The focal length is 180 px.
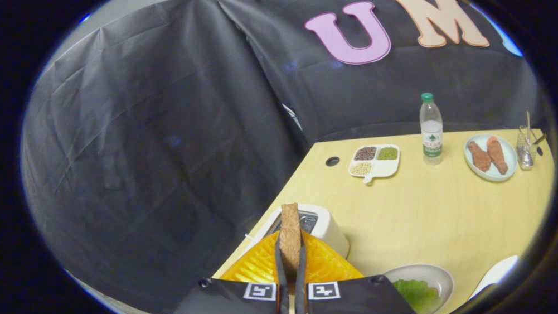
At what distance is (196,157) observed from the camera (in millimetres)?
672

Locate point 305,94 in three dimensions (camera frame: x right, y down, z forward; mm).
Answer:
(114, -317, 758)

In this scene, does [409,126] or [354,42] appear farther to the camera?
[409,126]

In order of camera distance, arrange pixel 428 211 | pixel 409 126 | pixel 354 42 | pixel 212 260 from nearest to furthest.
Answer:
1. pixel 428 211
2. pixel 354 42
3. pixel 409 126
4. pixel 212 260

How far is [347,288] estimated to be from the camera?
5.7 centimetres

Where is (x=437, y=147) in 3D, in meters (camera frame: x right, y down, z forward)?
(0.416, -0.034, 0.347)

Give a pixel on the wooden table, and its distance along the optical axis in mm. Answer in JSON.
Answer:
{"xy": [433, 217], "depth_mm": 267}

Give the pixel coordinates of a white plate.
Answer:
(436,274)

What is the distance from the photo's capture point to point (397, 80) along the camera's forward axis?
0.497m

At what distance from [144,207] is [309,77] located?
0.873 meters

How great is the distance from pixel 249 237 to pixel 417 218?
0.462 metres

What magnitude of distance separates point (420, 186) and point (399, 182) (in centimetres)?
6.3

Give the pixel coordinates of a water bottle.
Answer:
(431, 130)

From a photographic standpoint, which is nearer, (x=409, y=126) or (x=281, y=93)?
(x=409, y=126)

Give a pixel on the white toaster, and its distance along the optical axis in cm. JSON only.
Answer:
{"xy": [328, 228], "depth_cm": 24.0}

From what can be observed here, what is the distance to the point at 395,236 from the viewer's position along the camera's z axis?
0.953 ft

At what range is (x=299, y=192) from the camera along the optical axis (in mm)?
585

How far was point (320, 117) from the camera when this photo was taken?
79.7cm

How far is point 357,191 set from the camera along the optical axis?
46.5cm

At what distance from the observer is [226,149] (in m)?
0.754
